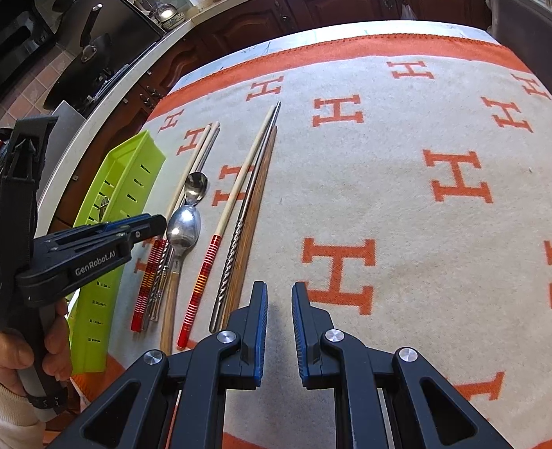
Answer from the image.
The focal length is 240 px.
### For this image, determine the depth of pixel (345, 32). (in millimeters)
290 mm, roughly.

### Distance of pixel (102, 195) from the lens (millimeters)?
Estimated at 294 mm.

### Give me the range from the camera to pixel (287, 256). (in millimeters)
Approximately 156 mm.

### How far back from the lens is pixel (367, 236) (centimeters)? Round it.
Around 14 cm.

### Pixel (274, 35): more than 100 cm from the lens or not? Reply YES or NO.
NO

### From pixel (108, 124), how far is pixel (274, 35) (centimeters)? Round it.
Approximately 65 cm.

